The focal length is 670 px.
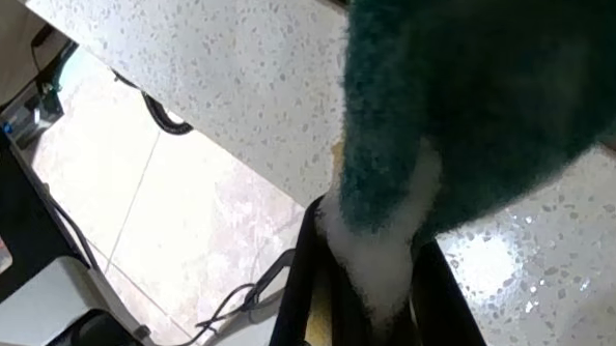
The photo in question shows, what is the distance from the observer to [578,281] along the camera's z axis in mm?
289

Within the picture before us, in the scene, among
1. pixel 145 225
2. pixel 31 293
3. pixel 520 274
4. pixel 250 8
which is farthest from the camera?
pixel 145 225

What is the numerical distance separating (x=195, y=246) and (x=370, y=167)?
149.3cm

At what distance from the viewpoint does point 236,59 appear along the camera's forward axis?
39.3cm

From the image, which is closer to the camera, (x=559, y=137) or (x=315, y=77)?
(x=559, y=137)

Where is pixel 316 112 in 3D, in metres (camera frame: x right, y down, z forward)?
(0.004, -0.031, 0.361)

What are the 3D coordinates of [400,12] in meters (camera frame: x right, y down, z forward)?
(0.012, -0.021, 0.091)

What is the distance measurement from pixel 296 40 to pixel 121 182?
1391 mm

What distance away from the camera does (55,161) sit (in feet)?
5.931

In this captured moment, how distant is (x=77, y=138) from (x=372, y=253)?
1.784 metres

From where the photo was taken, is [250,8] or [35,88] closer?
[250,8]

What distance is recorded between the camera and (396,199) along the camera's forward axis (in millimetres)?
90

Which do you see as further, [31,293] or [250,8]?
[31,293]

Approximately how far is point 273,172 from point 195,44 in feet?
0.315

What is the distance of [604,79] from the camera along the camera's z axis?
98mm

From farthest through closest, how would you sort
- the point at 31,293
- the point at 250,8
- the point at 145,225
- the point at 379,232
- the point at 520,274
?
the point at 145,225 → the point at 31,293 → the point at 250,8 → the point at 520,274 → the point at 379,232

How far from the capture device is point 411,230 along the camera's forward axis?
92 mm

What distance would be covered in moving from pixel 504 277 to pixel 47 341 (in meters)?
0.344

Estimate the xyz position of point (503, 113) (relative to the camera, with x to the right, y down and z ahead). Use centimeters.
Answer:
(2.7, -0.8, 9.4)

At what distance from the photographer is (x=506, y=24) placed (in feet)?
0.309

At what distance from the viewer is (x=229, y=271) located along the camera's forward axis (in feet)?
4.901

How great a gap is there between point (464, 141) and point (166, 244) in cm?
155.7

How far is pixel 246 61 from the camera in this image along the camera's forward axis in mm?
389
